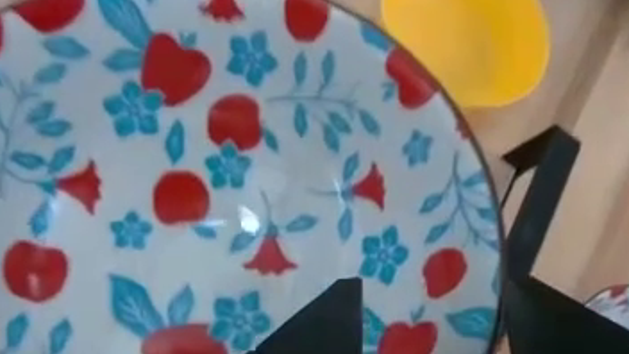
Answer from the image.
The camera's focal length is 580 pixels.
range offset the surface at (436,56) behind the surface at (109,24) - 24.5 cm
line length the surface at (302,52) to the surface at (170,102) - 3.4 cm
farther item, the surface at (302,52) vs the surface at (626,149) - the surface at (626,149)
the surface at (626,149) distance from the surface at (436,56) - 17.1 cm
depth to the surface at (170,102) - 14.4 cm
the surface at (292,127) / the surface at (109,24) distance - 4.6 cm
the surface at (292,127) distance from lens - 14.8 cm
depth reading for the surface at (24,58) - 12.7 cm
